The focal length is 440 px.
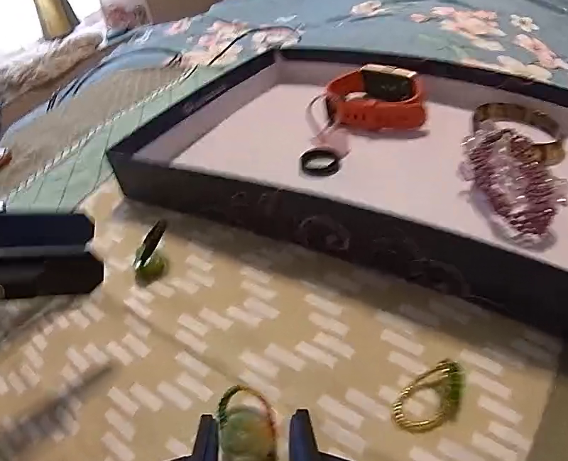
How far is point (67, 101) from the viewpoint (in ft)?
1.548

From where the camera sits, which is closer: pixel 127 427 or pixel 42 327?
pixel 127 427

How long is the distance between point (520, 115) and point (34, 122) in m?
0.482

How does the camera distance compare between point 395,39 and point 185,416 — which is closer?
point 185,416

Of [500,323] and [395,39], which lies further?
[395,39]

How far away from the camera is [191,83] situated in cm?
40.4

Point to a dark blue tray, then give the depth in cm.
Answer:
(390, 249), 16.3 cm

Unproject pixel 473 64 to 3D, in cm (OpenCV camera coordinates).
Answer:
(24.0, -22.3, 49.5)

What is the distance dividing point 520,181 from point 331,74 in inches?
7.40

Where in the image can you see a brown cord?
(150,261)

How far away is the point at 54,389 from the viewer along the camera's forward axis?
0.499 ft

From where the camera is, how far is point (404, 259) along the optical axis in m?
0.163

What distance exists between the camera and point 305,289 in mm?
175

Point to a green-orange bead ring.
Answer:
[248,433]

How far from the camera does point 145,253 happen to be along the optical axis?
19.7 cm

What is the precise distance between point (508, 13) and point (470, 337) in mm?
881

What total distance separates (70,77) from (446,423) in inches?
92.49

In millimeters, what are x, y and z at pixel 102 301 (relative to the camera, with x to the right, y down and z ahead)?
(-84, 31, 188)

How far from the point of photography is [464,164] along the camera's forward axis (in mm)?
227

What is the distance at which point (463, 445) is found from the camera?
114mm
